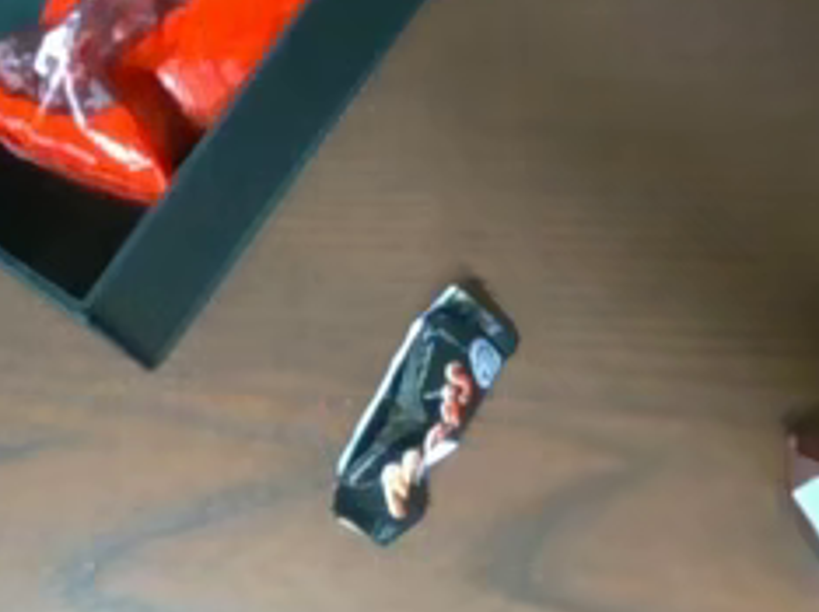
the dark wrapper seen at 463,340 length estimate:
8.1 centimeters
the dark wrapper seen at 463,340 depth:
35.5 centimeters
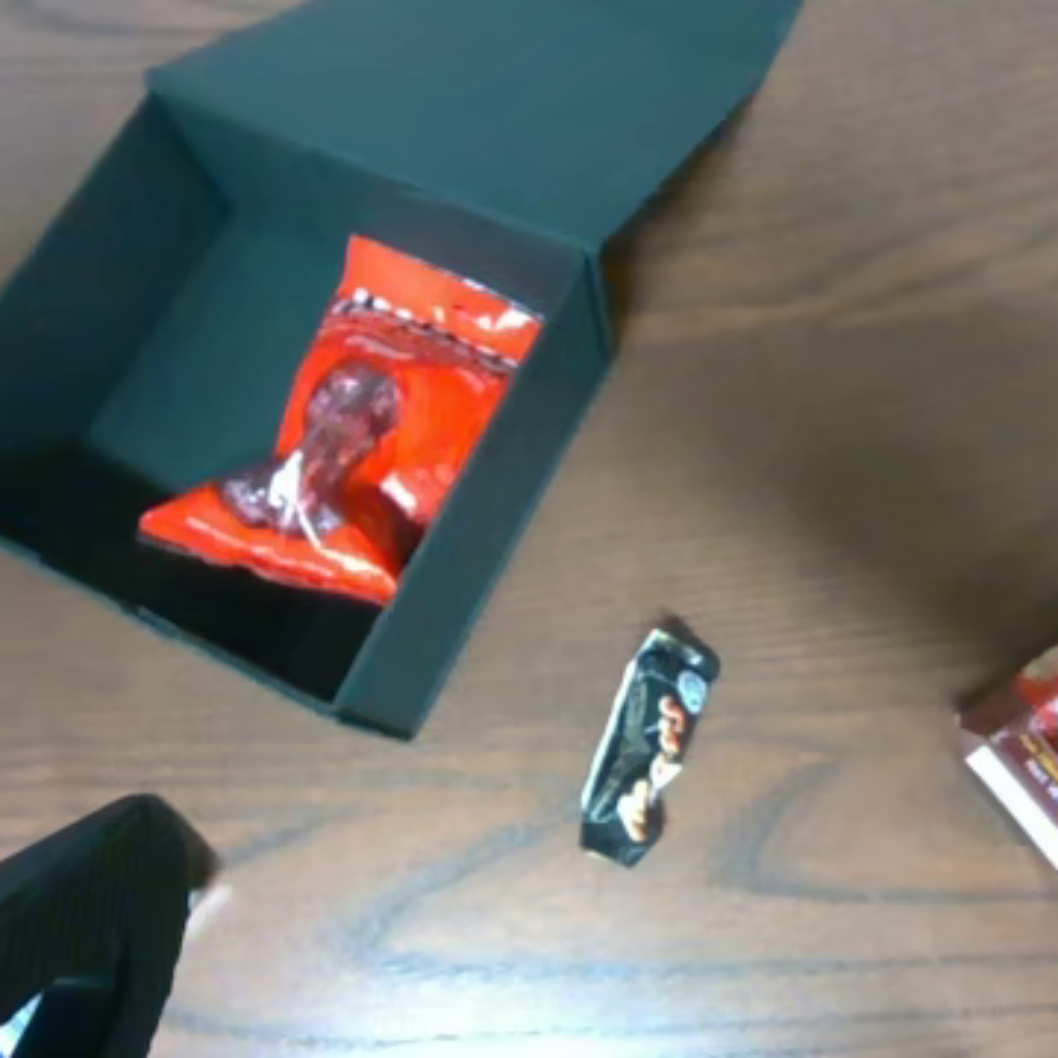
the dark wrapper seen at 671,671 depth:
35.0 centimeters
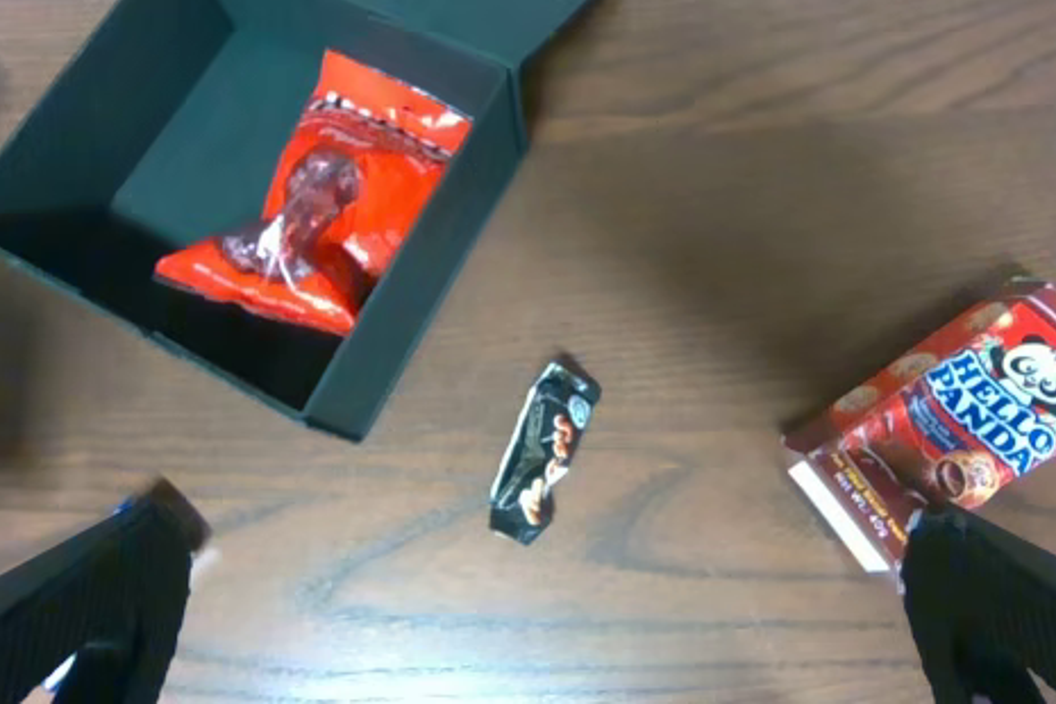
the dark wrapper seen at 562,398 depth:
34.8 centimeters
